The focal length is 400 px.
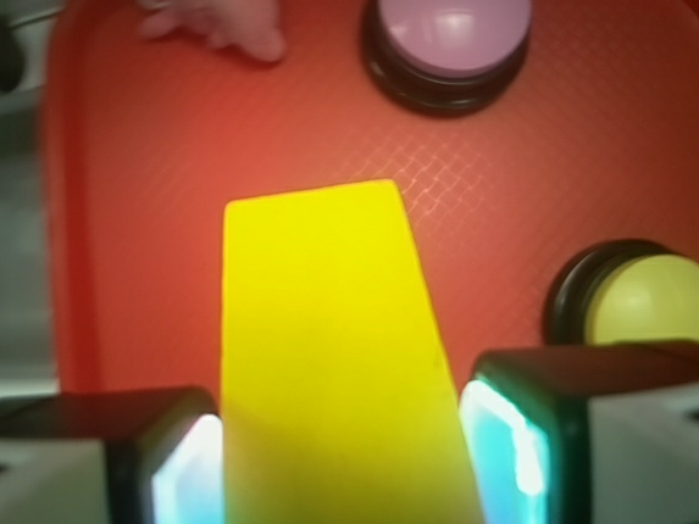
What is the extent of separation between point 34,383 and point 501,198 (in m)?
0.287

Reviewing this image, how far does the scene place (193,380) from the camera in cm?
21.4

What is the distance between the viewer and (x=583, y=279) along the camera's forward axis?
19.4 centimetres

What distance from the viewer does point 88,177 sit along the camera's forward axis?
0.220 m

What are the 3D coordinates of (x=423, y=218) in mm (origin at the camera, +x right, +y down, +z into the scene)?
(40, -23, 217)

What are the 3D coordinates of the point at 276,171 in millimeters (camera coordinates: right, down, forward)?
(-40, -50, 219)

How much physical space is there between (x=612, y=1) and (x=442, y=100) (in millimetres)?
133

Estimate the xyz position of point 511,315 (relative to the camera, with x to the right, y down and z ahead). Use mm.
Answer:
(87, 28, 214)

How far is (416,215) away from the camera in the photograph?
0.712ft

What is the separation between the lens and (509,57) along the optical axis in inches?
7.58

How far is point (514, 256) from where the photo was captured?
21.5 centimetres

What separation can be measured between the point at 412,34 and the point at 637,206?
154 mm

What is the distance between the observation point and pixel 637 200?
217mm

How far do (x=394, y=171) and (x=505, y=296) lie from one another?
3.54 inches

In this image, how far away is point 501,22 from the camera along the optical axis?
0.186 m

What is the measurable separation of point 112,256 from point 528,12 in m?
0.249

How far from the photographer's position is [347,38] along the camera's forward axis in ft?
0.731

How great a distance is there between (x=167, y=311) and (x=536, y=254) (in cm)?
20.2
